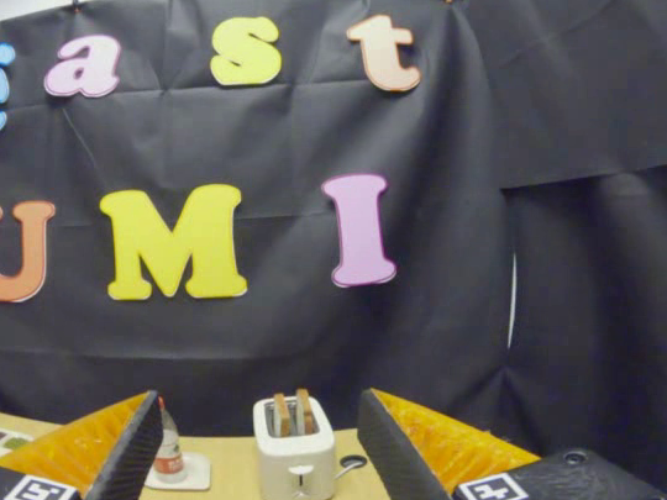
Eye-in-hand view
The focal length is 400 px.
### what is distance between the point at (514, 414) and the white toaster at pixel (294, 462)
65.8 centimetres

### Does the point at (514, 414) sit beyond the 50 centimetres mark from the camera?
Yep

### What's the camera depth reading for the white toaster at pixel (294, 462)?
50.5 centimetres

### At what distance from the camera does the point at (316, 19) appear?
100.7 centimetres

### What's the depth to the point at (82, 259)?
83.2 centimetres

